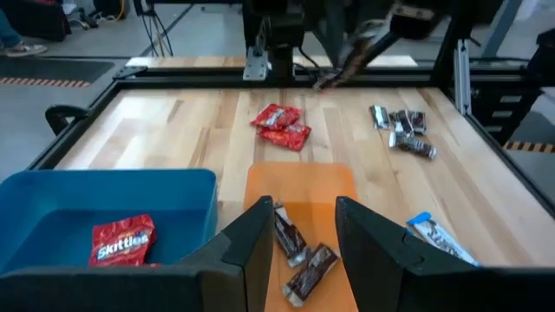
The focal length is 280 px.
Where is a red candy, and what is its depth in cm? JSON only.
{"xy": [124, 238], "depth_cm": 33.2}
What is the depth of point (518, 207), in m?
0.38
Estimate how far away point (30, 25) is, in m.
3.24
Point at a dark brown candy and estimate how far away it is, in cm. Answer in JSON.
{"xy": [297, 289], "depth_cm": 28.4}
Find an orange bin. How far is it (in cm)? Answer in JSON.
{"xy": [305, 185], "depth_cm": 37.5}
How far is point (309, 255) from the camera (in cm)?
32.1
